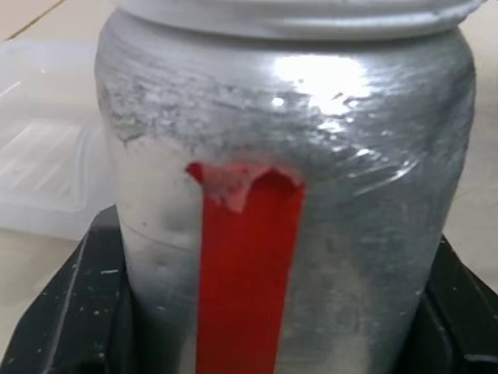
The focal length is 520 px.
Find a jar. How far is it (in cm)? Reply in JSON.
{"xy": [285, 40], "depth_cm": 5.4}
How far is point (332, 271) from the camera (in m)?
0.06
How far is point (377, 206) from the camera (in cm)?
5.6
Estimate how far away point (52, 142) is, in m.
0.28
